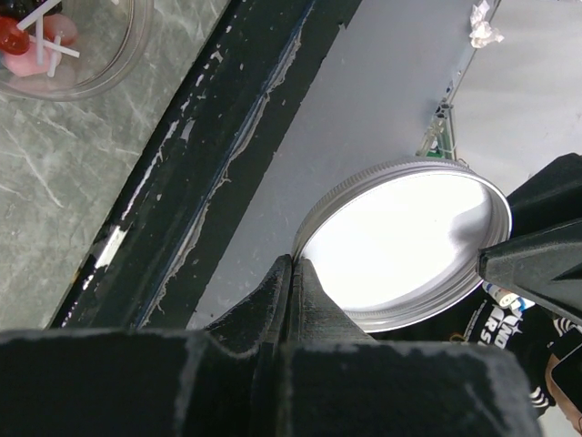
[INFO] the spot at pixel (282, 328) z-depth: 8 cm.
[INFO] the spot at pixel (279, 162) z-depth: 39 cm.
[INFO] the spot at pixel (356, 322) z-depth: 17 cm.
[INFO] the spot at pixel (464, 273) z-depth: 16 cm.
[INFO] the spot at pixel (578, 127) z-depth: 130 cm.
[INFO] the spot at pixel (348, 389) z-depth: 3 cm.
